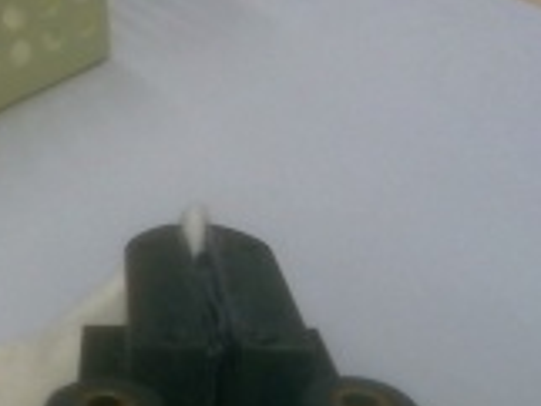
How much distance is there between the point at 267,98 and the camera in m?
0.293

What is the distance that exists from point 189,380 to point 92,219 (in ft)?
0.557

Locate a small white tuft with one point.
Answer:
[189,236]

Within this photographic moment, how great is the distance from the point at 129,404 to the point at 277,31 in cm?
27.7

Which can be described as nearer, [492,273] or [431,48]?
[492,273]

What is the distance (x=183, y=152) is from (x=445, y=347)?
0.113 meters

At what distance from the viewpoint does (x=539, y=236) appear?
245 mm

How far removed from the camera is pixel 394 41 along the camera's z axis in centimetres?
32.6

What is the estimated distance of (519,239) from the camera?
244 mm

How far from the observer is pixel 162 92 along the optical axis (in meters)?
0.294

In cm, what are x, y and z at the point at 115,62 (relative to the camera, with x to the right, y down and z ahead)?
(-6.6, -6.0, 30.9)

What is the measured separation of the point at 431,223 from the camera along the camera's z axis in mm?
248

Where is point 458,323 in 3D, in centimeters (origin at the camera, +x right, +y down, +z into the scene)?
(5.2, 3.4, 21.8)

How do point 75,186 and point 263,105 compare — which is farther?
point 263,105

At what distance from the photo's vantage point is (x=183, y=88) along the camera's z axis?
296 mm

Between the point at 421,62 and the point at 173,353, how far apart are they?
25.8 cm

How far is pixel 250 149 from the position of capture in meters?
0.270

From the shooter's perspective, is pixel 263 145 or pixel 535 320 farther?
pixel 263 145
